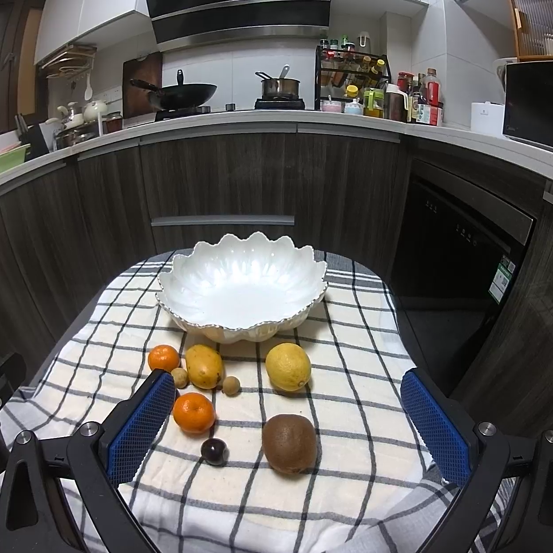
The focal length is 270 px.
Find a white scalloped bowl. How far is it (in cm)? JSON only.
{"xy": [252, 288], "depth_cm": 51.0}
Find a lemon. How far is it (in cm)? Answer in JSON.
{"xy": [287, 360], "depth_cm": 31.1}
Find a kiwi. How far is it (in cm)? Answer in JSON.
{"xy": [289, 444], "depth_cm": 22.5}
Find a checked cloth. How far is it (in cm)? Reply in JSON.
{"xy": [373, 494], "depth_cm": 21.2}
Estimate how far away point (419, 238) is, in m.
0.779
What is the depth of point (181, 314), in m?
0.418
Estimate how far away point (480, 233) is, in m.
0.456
